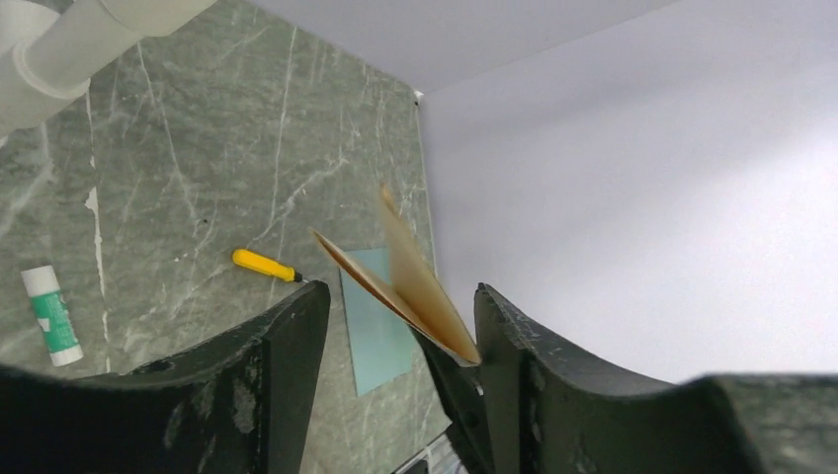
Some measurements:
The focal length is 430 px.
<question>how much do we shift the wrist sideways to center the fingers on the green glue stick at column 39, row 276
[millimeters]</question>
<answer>left 295 mm</answer>
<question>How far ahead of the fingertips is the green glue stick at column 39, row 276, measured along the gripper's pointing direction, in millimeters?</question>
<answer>104 mm</answer>
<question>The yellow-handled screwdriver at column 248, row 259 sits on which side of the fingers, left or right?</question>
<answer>left</answer>
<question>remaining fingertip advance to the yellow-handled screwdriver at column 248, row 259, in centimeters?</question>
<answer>21.6 cm</answer>
